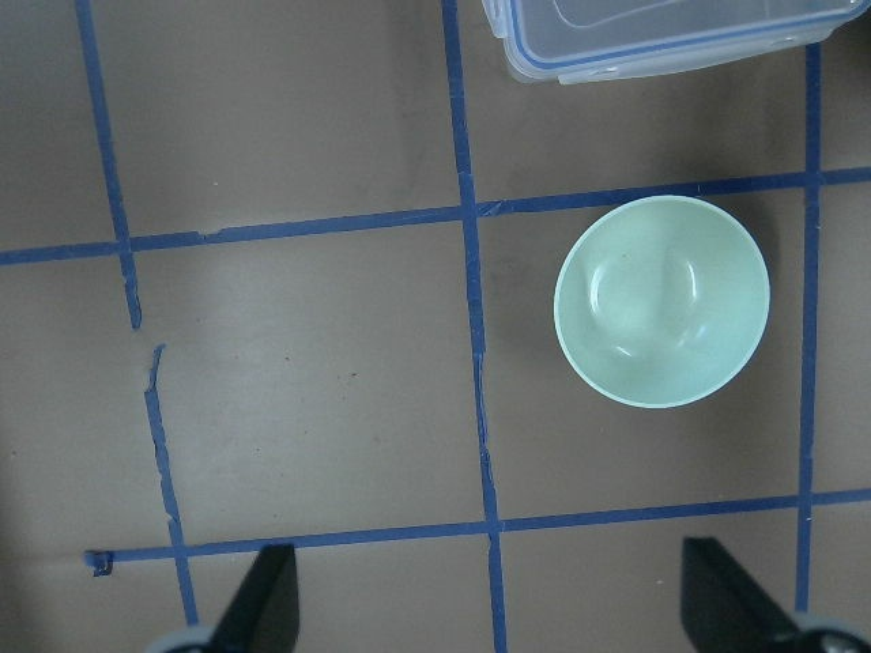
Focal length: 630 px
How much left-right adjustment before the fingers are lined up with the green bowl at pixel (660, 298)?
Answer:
Compared with the fingertips, the green bowl at pixel (660, 298) sits off to the side by 14.4 centimetres to the right.
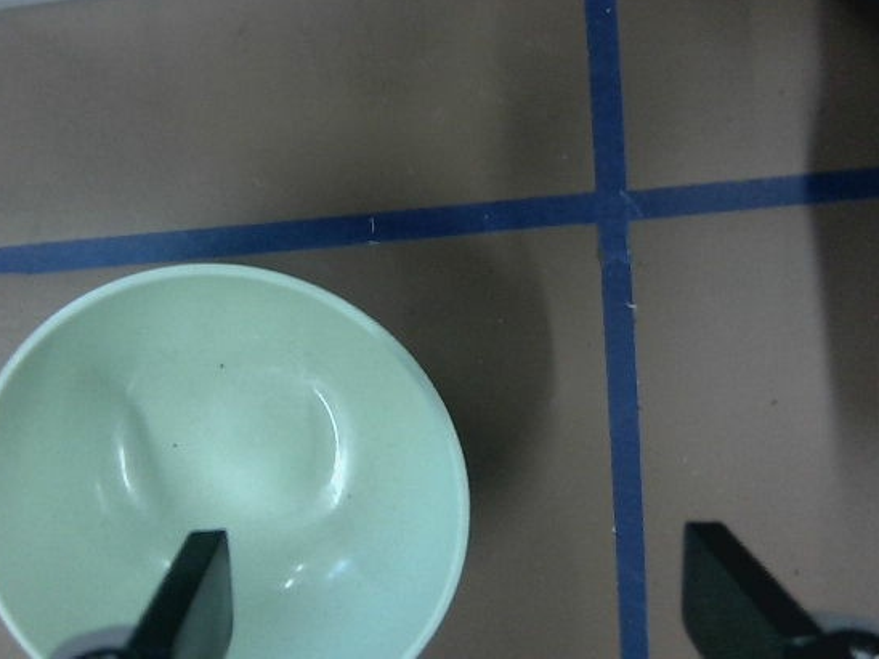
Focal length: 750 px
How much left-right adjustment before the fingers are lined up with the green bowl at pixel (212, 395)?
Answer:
Compared with the fingertips, the green bowl at pixel (212, 395) sits off to the side by 7.3 centimetres to the left.
